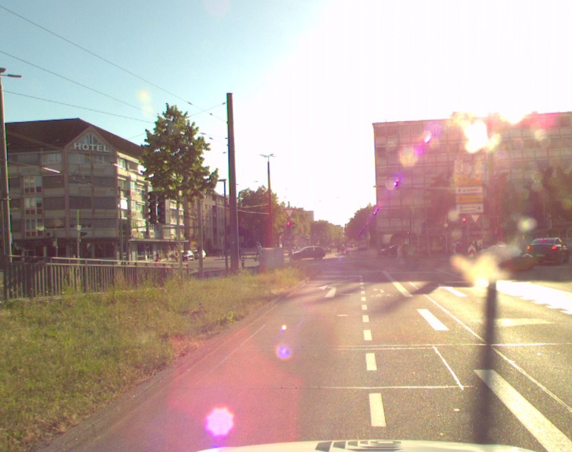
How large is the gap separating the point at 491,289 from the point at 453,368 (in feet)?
36.8

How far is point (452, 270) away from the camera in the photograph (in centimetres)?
2791

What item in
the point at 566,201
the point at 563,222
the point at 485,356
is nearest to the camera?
the point at 485,356

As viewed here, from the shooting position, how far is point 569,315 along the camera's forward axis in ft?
33.3

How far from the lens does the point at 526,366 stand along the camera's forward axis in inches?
238

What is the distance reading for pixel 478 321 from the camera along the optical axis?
9.86 m

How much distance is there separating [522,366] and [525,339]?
6.28 feet

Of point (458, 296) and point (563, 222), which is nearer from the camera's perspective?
point (458, 296)

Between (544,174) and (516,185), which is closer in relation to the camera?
(544,174)

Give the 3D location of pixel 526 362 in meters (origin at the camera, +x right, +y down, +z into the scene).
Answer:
(2.99, 1.69, 6.20)

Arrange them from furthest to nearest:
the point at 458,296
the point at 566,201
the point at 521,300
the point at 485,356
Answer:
the point at 566,201
the point at 458,296
the point at 521,300
the point at 485,356

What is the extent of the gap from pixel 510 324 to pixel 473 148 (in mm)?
70538

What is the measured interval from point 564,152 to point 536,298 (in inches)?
2673

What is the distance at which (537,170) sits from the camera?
238 feet

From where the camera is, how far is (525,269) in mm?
27134

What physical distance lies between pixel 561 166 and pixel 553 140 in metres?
7.82

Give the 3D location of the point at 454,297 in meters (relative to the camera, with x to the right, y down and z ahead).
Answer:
(4.70, 1.97, 14.25)

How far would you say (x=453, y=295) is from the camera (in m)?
14.7

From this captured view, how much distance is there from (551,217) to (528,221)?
516 centimetres

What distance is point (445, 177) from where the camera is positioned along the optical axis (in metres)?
75.1

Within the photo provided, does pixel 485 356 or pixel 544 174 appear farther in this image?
pixel 544 174

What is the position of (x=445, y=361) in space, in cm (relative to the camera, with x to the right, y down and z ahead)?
(204, 172, 650)

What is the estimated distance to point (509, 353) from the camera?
6.77 metres
